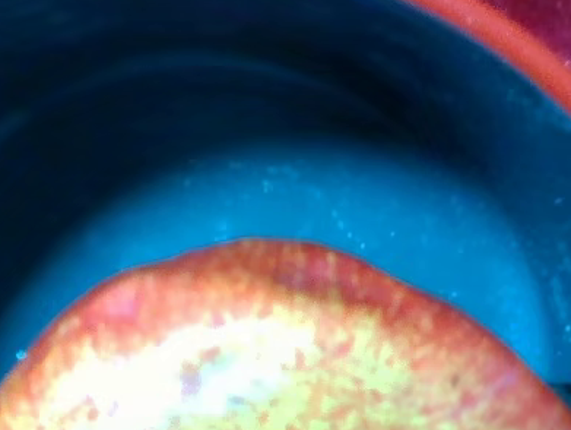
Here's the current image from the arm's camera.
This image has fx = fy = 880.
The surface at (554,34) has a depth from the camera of 0.169 m.
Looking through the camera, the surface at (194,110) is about 0.170 m away.
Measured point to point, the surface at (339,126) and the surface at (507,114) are 0.052 m apart.
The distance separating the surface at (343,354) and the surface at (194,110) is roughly 0.099 m.
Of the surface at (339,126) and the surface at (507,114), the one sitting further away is the surface at (339,126).
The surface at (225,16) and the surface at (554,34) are 0.066 m apart.
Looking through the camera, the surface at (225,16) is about 0.140 m away.
